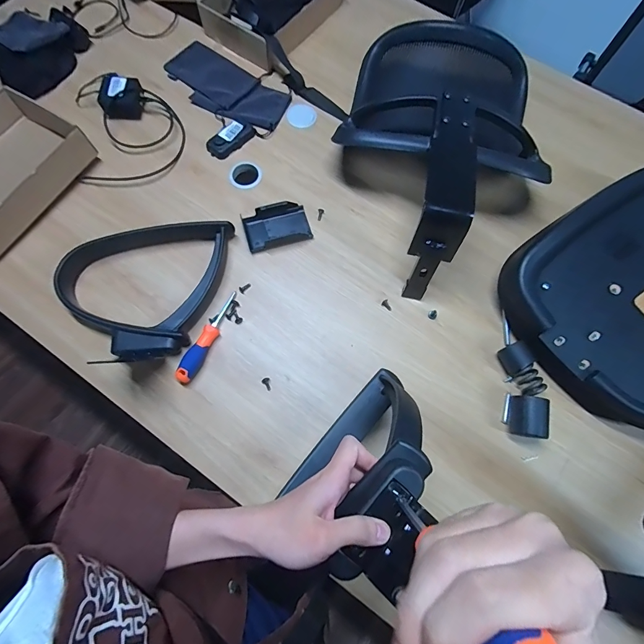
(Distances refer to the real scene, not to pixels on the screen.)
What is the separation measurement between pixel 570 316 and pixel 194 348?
0.657m

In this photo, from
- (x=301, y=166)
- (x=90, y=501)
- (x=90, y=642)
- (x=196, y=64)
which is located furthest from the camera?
(x=196, y=64)

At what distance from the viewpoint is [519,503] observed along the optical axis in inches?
22.65

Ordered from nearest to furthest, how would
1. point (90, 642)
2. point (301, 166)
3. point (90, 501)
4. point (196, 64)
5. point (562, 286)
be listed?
point (90, 642) → point (90, 501) → point (562, 286) → point (301, 166) → point (196, 64)

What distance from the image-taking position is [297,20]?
860 mm

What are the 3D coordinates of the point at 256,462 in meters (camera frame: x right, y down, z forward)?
(-0.109, 0.232, 0.591)

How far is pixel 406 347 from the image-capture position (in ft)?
2.173

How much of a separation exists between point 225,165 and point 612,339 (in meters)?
0.817

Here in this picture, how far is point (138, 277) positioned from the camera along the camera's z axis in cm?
69.9

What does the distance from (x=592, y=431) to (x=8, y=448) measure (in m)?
0.810

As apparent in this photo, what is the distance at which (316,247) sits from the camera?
723 millimetres

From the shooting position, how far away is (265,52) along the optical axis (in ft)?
2.734

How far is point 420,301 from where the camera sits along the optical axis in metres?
0.689

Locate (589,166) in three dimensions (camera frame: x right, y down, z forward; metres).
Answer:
(0.597, -0.347, 0.798)

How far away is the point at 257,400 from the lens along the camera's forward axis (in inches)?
24.64

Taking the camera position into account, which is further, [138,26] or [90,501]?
[138,26]

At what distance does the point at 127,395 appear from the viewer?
0.619m

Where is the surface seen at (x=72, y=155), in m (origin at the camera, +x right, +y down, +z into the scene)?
(-0.493, -0.330, 0.708)

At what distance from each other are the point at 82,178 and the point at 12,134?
22.1 centimetres

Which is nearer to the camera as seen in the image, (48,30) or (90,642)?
(90,642)

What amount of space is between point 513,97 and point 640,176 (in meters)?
0.330

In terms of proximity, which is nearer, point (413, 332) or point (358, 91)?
point (413, 332)

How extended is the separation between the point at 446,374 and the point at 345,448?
380 millimetres
